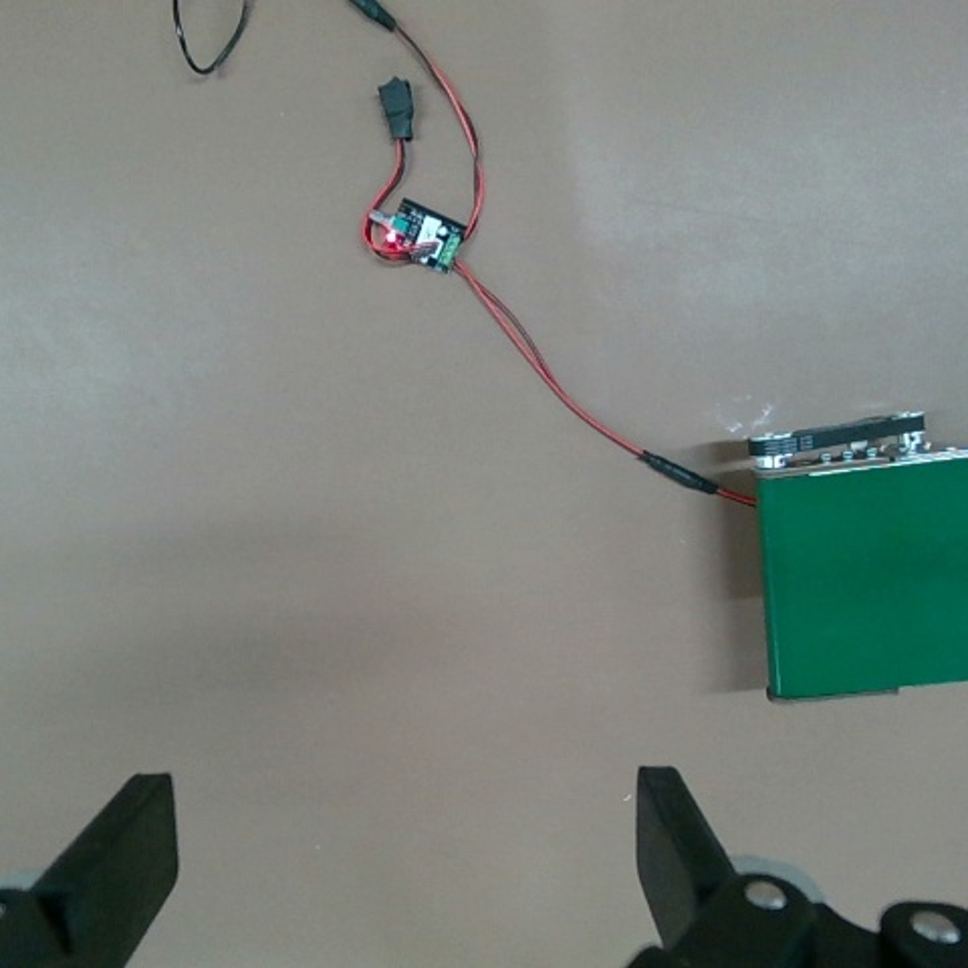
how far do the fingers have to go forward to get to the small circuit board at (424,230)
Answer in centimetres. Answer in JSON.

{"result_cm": 39.2}

